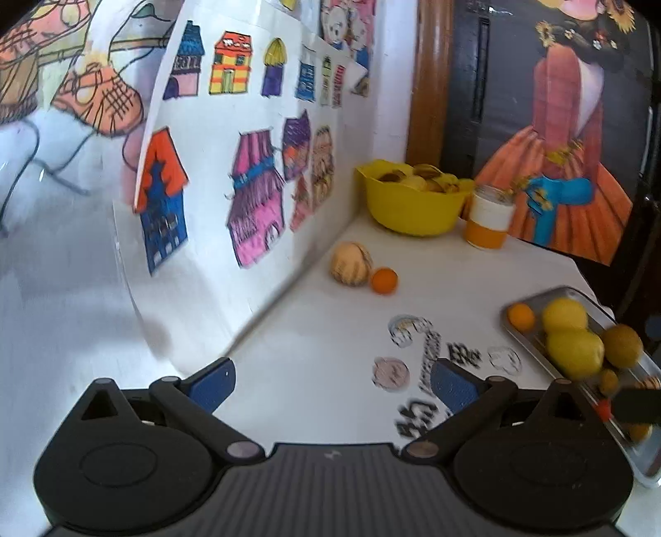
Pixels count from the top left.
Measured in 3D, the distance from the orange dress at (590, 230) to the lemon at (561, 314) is 73.2 cm.
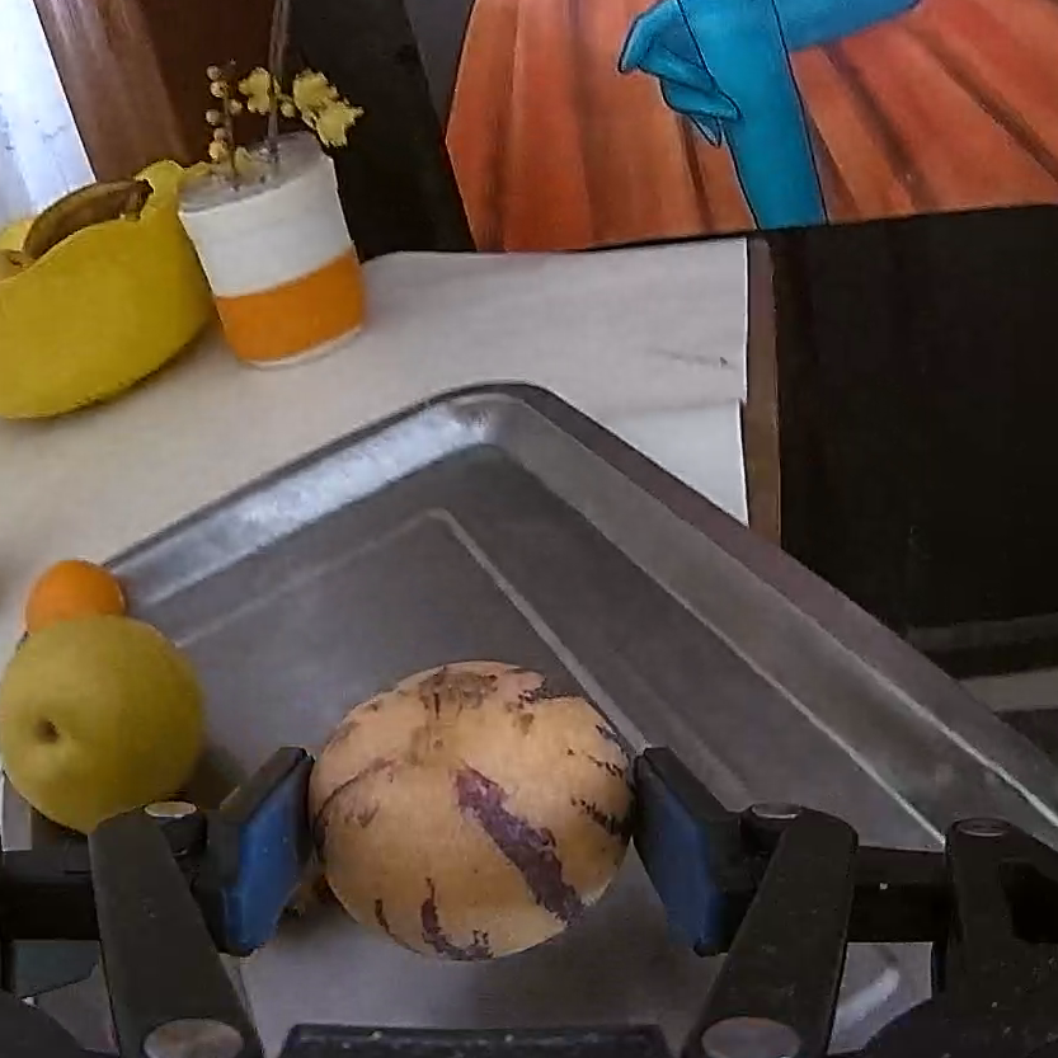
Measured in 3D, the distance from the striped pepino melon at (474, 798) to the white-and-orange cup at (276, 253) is 38.4 cm.
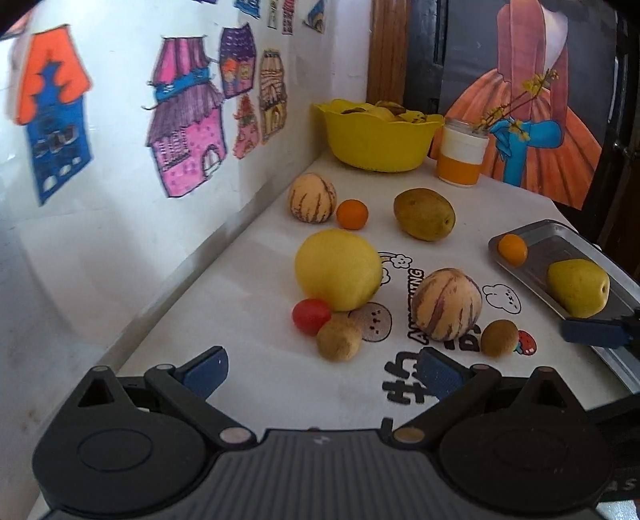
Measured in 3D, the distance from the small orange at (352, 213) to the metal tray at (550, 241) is 27.9 cm.
